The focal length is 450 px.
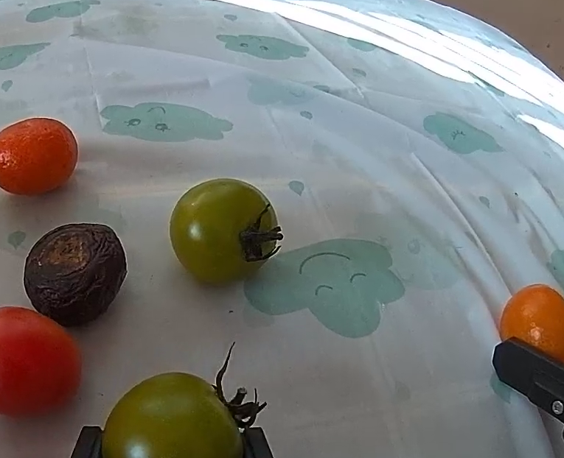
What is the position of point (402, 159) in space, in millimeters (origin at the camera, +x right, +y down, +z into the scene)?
(69, -41, 252)

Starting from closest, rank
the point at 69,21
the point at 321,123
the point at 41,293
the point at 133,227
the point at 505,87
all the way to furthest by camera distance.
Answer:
1. the point at 41,293
2. the point at 133,227
3. the point at 321,123
4. the point at 69,21
5. the point at 505,87

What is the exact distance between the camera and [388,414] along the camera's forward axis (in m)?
0.14

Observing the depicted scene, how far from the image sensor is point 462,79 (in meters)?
0.39

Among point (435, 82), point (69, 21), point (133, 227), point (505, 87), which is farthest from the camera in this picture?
point (505, 87)

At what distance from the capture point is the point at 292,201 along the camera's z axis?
0.20 meters

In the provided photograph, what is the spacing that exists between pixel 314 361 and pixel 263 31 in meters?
0.28

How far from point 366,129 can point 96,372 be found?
20.3cm

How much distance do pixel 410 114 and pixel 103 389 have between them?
257 millimetres

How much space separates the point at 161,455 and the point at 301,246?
11.2 centimetres

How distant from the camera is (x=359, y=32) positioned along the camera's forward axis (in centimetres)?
40.3

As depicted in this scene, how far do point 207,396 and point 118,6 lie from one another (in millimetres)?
357

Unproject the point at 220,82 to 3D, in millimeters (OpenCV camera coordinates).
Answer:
(-33, -91, 267)

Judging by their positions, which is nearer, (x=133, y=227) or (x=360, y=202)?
(x=133, y=227)

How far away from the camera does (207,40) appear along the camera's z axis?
0.31 m

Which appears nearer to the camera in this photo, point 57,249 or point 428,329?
point 57,249

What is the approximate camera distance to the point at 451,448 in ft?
0.46

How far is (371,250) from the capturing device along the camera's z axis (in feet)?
0.64

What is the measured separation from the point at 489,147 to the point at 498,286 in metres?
0.14

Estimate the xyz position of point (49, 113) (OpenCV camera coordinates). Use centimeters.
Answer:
(-11.8, -6.7, 21.6)

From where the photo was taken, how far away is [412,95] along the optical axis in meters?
0.32

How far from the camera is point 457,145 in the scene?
0.934 ft

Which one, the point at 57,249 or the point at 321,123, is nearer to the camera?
the point at 57,249
